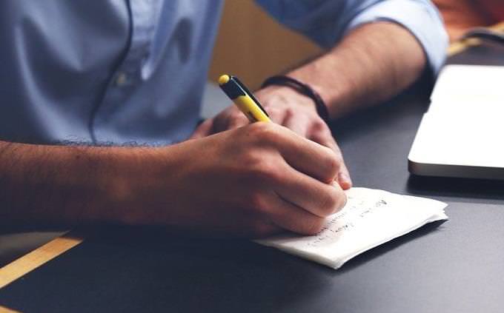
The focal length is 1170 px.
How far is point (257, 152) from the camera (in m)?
0.81
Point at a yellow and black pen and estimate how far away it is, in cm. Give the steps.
Position in the image: (243, 98)
Opposite edges: (221, 76), (267, 121)
Size in pixels = √((267 - 221)² + (121 - 76)²) = 64 px
Real size ≈ 4.7 cm
Depth = focal length · real size / size in pixels = 1170 · 4.7 / 64 = 85.9 cm
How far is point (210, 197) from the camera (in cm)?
81.8
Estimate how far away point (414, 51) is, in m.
1.19
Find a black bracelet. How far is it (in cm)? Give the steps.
Position in the image: (301, 90)
Opposite edges: (271, 76), (328, 112)
Size in pixels = √((328 - 271)² + (112 - 76)²) = 67 px
Real size ≈ 6.2 cm
Depth = focal length · real size / size in pixels = 1170 · 6.2 / 67 = 108.3 cm
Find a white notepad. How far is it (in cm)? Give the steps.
Position in the image: (361, 226)
Opposite edges: (256, 241), (444, 203)
Size in pixels = √((444 - 256)² + (241 - 203)²) = 192 px
Real size ≈ 13.5 cm
Depth = focal length · real size / size in pixels = 1170 · 13.5 / 192 = 82.3 cm
